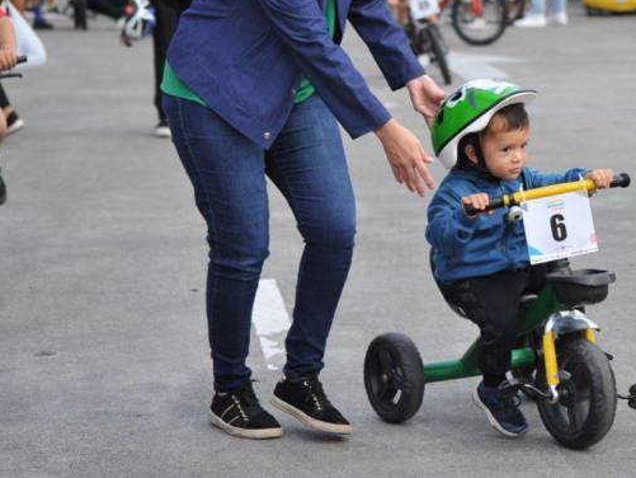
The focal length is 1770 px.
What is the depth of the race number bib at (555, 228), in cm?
483.2
